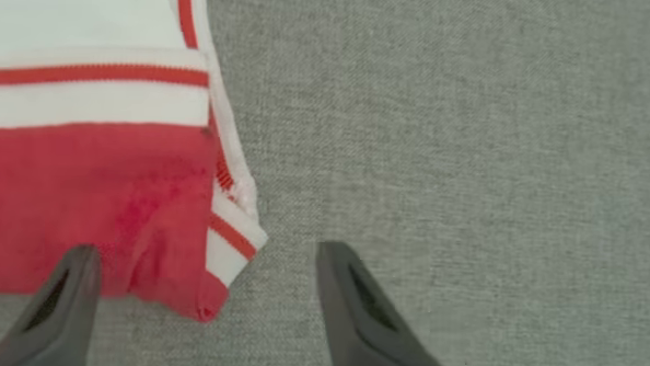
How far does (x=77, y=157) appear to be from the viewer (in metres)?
0.100

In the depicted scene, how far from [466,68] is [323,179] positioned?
6.1 centimetres

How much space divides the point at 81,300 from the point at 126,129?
0.121ft

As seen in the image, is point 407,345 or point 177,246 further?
point 177,246

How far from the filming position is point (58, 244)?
101 mm

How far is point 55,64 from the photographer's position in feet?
0.334

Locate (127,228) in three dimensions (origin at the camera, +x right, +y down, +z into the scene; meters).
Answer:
(-0.040, 0.009, 0.106)

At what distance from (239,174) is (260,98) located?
26 mm

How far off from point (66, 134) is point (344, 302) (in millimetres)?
62

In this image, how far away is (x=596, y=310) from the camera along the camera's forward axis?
0.186m

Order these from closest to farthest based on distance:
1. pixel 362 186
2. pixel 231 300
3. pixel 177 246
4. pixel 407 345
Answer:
pixel 407 345 → pixel 177 246 → pixel 231 300 → pixel 362 186

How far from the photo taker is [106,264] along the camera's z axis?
0.105 metres

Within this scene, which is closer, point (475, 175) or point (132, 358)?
point (132, 358)

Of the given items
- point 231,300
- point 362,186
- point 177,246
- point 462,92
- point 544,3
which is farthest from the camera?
point 544,3

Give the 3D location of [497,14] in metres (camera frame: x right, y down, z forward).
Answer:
(0.052, -0.052, 0.191)

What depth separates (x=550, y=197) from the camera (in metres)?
0.185

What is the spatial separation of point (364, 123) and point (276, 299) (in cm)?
5.5

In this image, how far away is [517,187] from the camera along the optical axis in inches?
7.07

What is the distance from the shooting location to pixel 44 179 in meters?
0.098

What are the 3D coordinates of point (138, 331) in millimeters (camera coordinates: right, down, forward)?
(-42, 35, 118)

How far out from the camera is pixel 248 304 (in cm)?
13.2

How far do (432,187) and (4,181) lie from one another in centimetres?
11.4

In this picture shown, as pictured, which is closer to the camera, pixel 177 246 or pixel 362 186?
pixel 177 246
